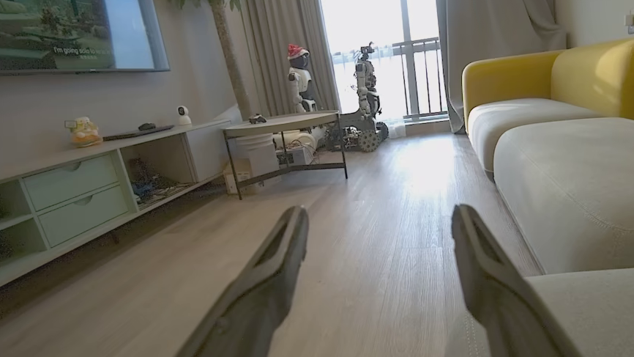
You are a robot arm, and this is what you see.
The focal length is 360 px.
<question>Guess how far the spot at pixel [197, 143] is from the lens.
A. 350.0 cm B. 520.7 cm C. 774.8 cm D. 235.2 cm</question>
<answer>D</answer>
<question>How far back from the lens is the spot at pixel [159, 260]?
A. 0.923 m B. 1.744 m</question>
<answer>B</answer>
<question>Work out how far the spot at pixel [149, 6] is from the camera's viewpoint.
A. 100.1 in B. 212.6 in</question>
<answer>A</answer>
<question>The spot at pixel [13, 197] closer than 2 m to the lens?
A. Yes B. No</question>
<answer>A</answer>
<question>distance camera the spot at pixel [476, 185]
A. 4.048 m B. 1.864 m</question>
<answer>B</answer>
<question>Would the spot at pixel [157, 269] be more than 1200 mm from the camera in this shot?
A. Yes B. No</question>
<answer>A</answer>
